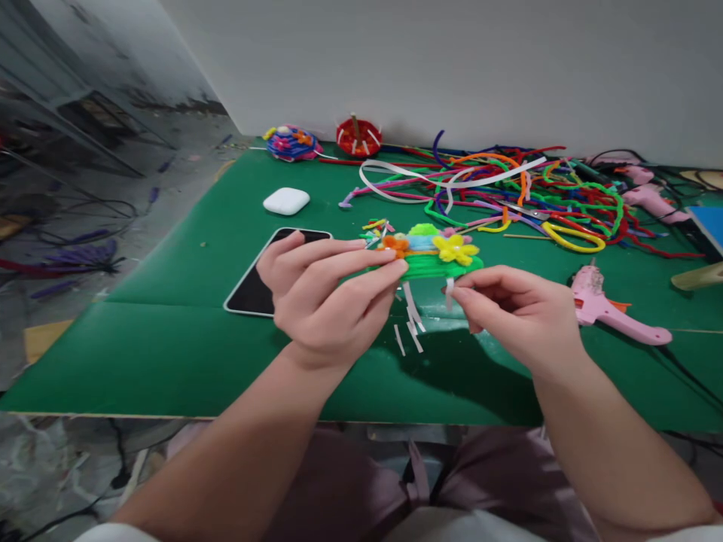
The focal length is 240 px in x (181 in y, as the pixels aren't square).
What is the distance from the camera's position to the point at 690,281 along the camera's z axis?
212 millimetres

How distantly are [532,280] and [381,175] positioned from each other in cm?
41.1

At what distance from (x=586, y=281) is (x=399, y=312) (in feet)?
0.778

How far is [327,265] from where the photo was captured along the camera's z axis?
0.407 feet

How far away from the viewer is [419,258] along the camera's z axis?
13.8cm

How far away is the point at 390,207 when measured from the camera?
374 mm

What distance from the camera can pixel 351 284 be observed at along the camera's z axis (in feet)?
0.383

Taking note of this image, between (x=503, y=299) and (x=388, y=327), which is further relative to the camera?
(x=388, y=327)

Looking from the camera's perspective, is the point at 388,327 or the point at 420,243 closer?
the point at 420,243

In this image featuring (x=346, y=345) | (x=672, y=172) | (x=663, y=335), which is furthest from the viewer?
(x=672, y=172)

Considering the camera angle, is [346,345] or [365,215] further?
[365,215]

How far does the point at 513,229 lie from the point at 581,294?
0.157m

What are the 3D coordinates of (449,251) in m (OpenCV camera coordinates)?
(0.052, -0.016, 0.133)

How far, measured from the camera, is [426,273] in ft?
0.431

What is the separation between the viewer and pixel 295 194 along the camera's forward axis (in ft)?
1.258

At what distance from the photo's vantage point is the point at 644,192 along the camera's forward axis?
30.4cm

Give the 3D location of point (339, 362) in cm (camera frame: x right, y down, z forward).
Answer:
(-1.3, 7.7, 16.0)

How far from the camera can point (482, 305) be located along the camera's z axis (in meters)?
0.123

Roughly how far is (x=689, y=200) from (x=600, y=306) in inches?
16.02

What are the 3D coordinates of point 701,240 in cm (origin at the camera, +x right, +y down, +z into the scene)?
(54.3, -6.7, 25.5)

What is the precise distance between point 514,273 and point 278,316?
13.5 centimetres

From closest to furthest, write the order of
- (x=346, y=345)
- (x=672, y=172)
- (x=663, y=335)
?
(x=346, y=345) < (x=663, y=335) < (x=672, y=172)

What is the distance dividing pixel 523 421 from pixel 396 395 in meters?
0.122
